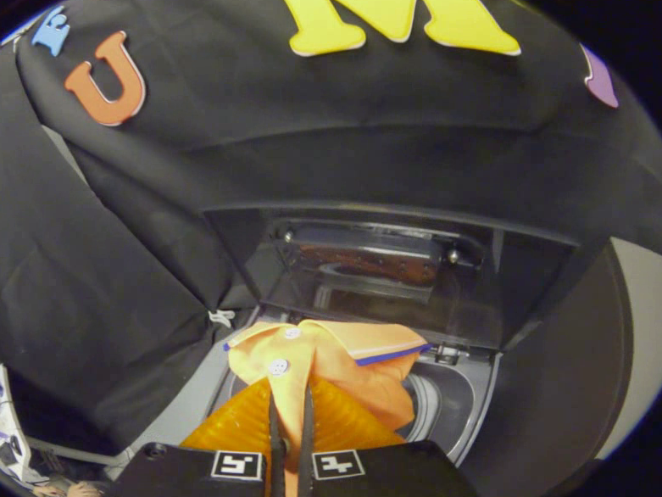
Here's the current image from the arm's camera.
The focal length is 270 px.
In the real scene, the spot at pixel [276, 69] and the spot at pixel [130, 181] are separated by sixty-two centimetres, point to point.
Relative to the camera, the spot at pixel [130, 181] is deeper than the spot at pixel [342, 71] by thirty centimetres.
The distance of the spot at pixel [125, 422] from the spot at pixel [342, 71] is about one hundred eighty-six centimetres.
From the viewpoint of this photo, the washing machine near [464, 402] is twenty-five centimetres away.
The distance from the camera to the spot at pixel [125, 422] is eighty-four centimetres.
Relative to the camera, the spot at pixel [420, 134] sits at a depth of forty-three centimetres.
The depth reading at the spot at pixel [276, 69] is thirty-six centimetres.
